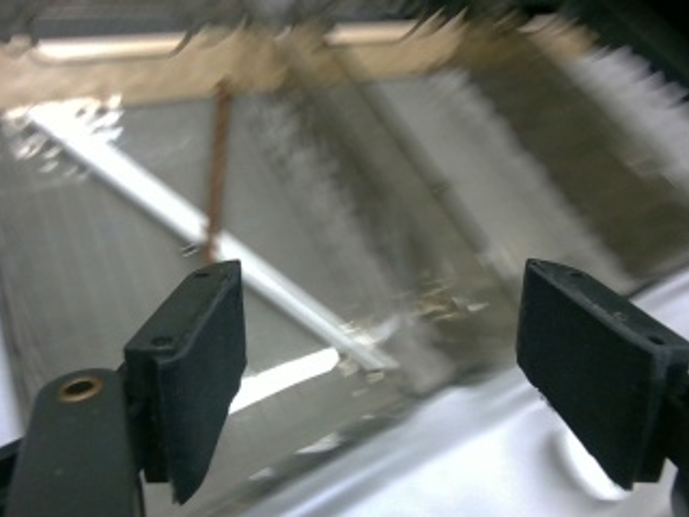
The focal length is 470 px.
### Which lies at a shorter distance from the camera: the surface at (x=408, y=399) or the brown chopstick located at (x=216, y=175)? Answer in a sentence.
Between the surface at (x=408, y=399) and the brown chopstick located at (x=216, y=175), the one closer to the camera is the surface at (x=408, y=399).

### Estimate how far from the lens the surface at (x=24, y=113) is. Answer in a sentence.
The surface at (x=24, y=113) lies at roughly 0.273 m from the camera.

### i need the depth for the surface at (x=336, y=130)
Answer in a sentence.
By my estimate, the surface at (x=336, y=130) is 0.263 m from the camera.

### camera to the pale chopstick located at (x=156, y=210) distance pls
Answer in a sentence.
In camera coordinates, the pale chopstick located at (x=156, y=210) has a depth of 0.257 m.

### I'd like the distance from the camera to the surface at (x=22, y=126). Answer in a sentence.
From where the picture was taken, the surface at (x=22, y=126) is about 0.269 m away.

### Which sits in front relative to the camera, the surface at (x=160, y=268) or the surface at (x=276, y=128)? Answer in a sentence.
Looking at the surface at (x=160, y=268) and the surface at (x=276, y=128), what sits nearer the lens is the surface at (x=160, y=268).

